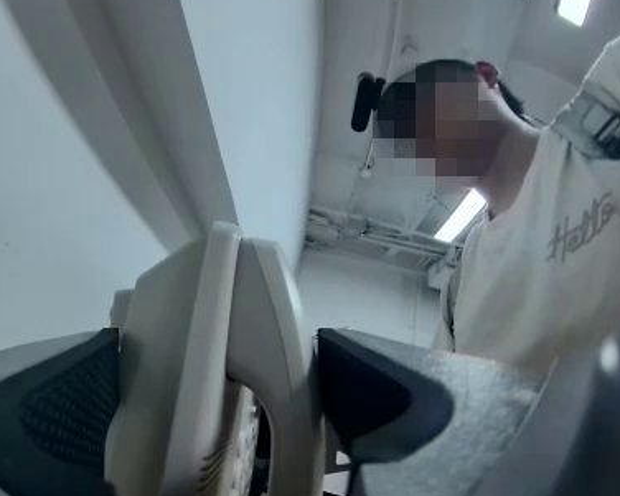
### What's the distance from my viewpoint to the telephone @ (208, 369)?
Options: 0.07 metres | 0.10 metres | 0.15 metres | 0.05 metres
0.07 metres

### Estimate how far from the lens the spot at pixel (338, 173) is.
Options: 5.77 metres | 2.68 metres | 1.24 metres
2.68 metres

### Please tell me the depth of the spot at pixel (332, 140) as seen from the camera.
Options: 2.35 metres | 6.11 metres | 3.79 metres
2.35 metres

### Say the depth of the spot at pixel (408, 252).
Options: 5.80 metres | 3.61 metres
3.61 metres

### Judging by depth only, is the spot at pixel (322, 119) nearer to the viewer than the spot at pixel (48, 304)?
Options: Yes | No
No

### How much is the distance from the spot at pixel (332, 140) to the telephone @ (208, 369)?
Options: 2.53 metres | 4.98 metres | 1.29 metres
2.53 metres

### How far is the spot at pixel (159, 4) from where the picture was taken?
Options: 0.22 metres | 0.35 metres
0.22 metres

